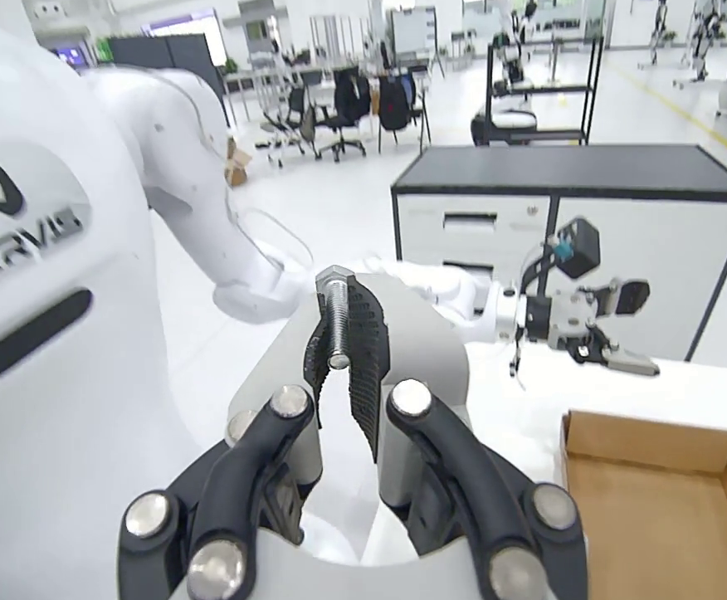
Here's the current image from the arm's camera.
[INFO] farther item, the bolt at (336, 311) vs point (252, 116): point (252, 116)
[INFO] farther item, point (599, 343) vs point (465, 36): point (465, 36)
[INFO] farther item, point (463, 26) vs point (256, 336): point (463, 26)
[INFO] depth at point (639, 2): 5.07 metres
[INFO] depth at point (247, 50): 5.79 metres
